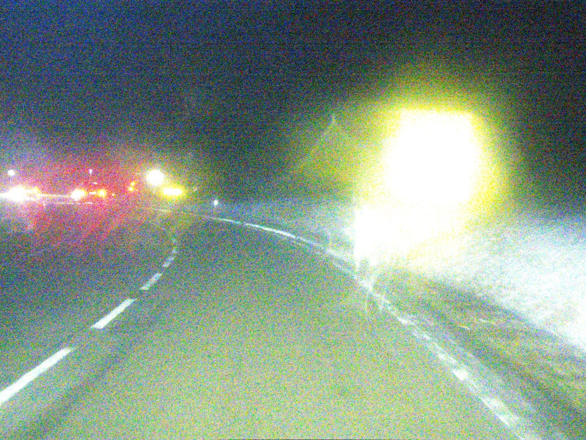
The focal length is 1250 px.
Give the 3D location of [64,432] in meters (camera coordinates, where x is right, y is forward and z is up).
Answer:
(-1.46, 8.05, -1.35)

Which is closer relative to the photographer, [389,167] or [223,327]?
[223,327]

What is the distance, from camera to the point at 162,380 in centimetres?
1037

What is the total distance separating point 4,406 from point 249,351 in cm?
343

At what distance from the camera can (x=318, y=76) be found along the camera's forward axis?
88.4 ft

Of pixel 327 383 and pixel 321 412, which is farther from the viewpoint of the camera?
pixel 327 383

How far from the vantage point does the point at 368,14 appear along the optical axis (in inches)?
1054

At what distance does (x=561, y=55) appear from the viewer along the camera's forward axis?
28.5 meters

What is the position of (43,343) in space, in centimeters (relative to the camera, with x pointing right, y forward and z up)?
(-257, 1291, -126)

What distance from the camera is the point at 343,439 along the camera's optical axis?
7879mm

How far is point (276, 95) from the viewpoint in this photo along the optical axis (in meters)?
27.0

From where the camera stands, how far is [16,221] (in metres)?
28.1

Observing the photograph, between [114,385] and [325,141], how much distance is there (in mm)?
17273

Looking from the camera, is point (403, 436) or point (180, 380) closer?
point (403, 436)

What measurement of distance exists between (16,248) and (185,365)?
19.6m

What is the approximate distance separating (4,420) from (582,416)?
388 centimetres

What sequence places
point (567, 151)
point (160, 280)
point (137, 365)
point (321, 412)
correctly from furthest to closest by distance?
point (567, 151), point (160, 280), point (137, 365), point (321, 412)

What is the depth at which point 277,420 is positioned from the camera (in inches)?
334

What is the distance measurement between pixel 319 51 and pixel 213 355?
15.7 m

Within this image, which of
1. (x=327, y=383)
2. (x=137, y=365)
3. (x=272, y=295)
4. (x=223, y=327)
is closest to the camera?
(x=327, y=383)

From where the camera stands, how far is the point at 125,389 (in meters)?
10.0

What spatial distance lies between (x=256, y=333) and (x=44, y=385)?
13.2 ft

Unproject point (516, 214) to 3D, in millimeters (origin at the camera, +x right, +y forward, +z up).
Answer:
(4786, 26757, 118)
